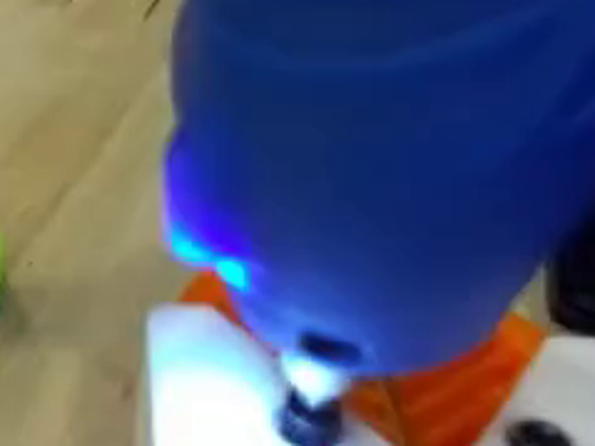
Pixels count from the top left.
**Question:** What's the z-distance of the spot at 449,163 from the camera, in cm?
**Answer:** 10.9 centimetres or so.

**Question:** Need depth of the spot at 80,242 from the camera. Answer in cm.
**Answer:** 43.8 centimetres from the camera.

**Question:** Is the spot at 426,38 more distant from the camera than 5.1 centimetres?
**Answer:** yes

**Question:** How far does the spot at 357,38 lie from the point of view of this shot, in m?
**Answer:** I'd estimate 0.101 metres.

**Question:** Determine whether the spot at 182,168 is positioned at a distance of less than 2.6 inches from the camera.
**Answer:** no

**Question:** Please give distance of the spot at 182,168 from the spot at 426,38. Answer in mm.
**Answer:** roughly 29 millimetres

